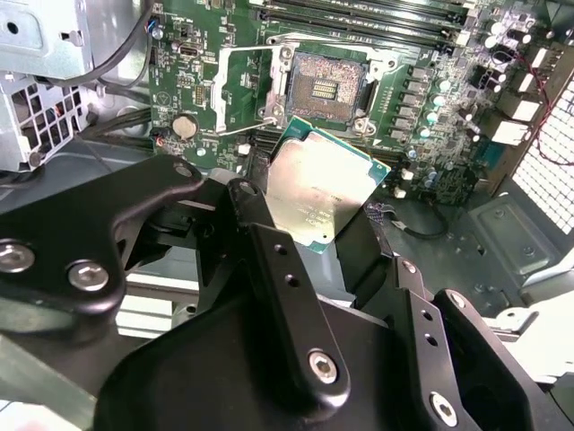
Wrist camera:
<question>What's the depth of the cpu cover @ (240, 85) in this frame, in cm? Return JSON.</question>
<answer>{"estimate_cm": 29.0}</answer>
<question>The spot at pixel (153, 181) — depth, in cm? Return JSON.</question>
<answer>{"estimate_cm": 9.4}</answer>
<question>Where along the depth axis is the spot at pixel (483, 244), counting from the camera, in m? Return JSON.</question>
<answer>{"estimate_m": 0.273}</answer>
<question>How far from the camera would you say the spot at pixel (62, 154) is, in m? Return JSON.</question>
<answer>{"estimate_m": 0.321}</answer>
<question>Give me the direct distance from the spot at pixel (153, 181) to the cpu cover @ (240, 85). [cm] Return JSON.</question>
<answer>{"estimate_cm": 21.9}</answer>
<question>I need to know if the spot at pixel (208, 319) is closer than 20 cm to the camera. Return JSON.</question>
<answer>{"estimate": true}</answer>
